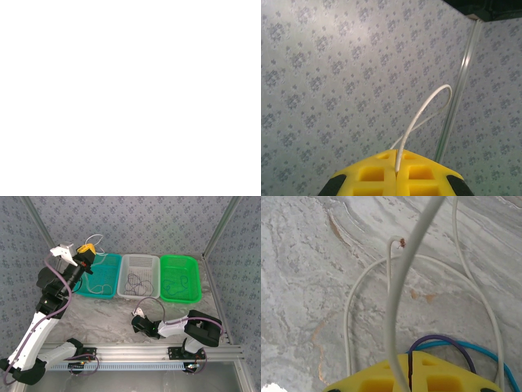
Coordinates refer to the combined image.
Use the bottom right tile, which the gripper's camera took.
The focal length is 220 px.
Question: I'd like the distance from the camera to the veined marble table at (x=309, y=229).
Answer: 12.5 centimeters

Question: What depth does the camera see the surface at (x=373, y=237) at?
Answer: 11.8 centimeters

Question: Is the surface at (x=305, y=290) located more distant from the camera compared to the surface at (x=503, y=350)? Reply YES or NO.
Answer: YES

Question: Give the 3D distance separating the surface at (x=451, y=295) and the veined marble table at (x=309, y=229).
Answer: 8.5 centimeters

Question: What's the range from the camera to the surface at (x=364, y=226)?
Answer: 12.1 centimeters

